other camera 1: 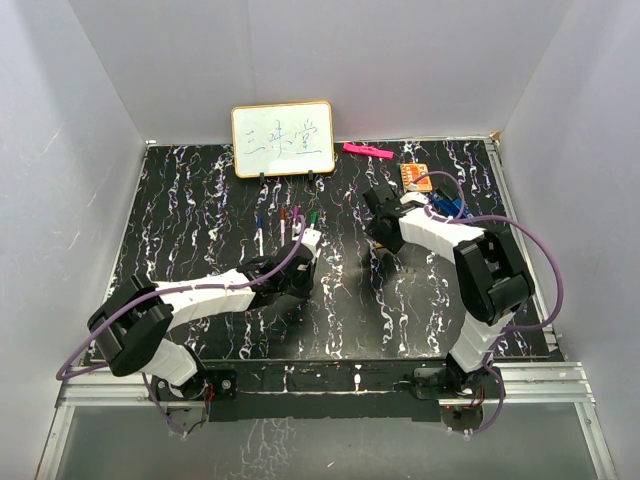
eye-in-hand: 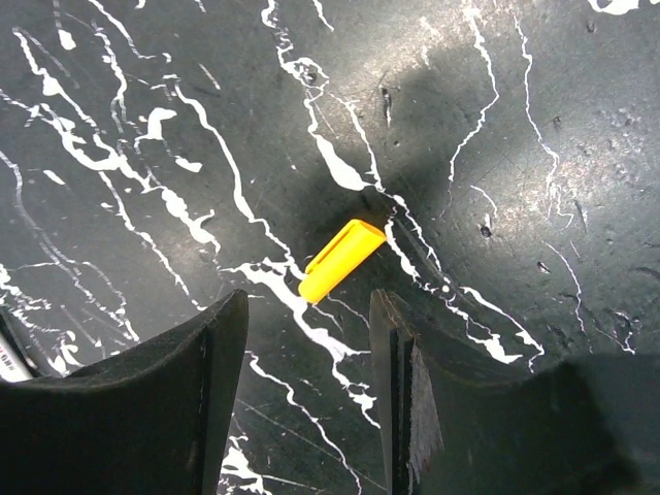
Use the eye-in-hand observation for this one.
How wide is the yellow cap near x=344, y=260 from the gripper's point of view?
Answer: Approximately 1.5 cm
